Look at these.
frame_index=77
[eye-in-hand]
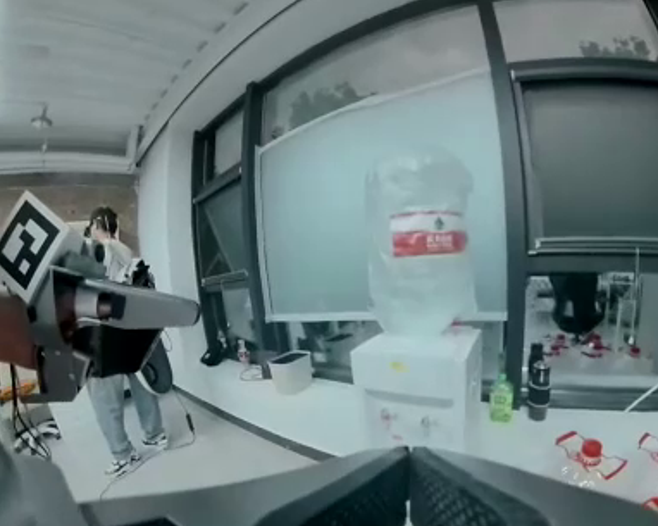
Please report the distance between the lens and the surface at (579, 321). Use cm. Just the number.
80.2
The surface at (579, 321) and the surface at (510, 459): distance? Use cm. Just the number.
74.4
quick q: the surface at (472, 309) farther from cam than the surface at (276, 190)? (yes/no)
No
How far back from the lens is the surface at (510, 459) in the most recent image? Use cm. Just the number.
55.4
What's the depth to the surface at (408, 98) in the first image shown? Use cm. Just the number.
125.2
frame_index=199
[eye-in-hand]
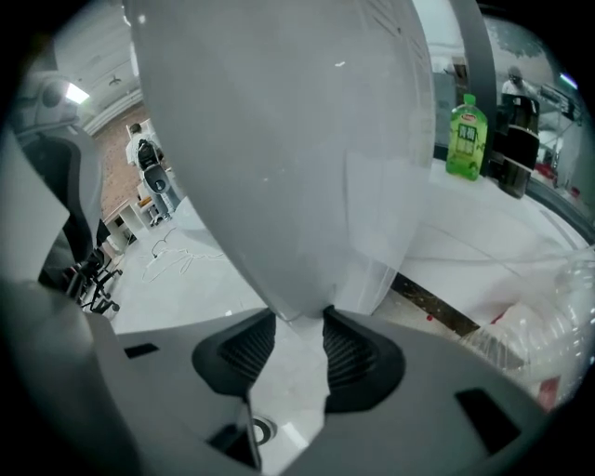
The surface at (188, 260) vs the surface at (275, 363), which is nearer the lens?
surface at (275, 363)
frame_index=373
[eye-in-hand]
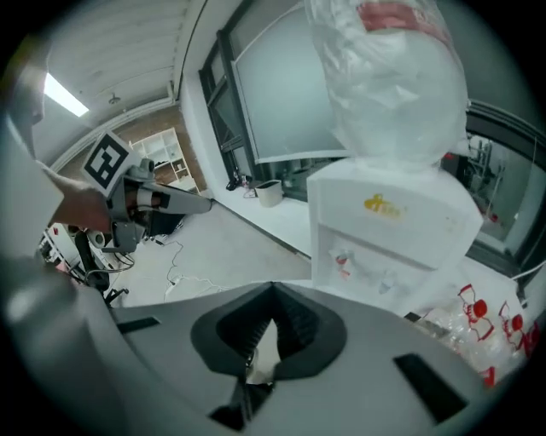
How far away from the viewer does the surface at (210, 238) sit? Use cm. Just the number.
164.8
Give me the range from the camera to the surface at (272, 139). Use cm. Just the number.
112.7
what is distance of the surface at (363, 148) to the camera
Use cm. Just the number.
18.2
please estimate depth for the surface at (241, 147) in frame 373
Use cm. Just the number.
168.7
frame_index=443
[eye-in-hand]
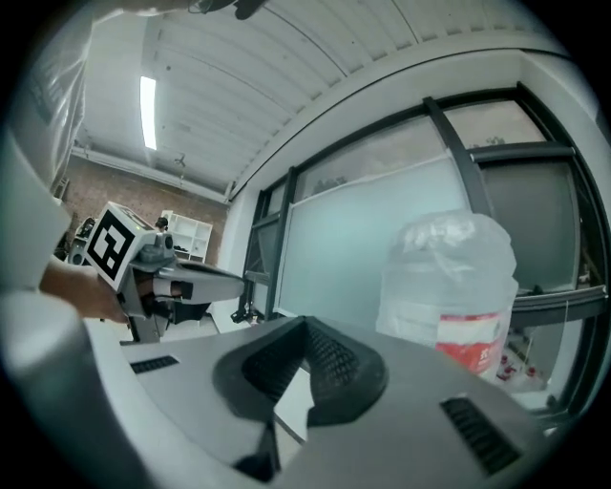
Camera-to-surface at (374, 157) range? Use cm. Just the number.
104.0
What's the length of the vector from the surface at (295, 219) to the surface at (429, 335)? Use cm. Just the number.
155.0
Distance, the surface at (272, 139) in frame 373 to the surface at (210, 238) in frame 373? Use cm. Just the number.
145.7
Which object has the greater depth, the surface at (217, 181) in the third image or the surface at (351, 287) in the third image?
surface at (217, 181) in the third image
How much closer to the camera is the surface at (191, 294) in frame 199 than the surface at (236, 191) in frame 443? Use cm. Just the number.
206.3
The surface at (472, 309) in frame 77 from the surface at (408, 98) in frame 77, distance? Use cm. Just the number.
119.2
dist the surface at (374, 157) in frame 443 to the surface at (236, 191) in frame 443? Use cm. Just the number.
262.7
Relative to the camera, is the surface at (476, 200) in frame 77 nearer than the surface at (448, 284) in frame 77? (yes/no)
No
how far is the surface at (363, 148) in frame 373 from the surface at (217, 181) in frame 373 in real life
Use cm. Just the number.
231.3
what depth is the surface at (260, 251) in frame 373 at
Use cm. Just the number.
127.2
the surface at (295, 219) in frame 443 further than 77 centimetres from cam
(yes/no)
Yes
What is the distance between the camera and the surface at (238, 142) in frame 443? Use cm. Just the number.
169.6
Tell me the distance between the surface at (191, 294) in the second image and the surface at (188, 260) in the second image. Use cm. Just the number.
34.1
